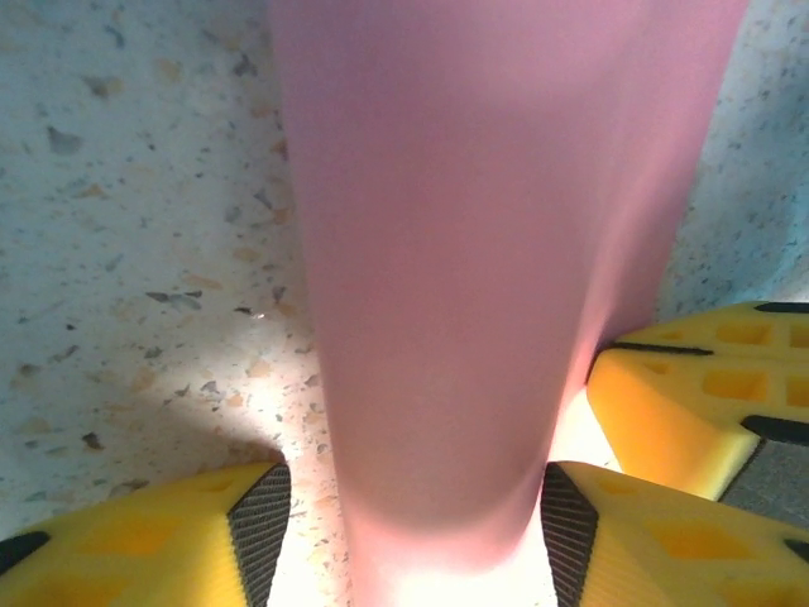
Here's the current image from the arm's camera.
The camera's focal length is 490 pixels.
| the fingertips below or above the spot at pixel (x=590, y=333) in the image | Below |
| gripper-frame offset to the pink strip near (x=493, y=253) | Right by 0.01 m, then up by 0.04 m, then forward by 0.01 m |
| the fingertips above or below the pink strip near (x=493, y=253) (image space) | Below |
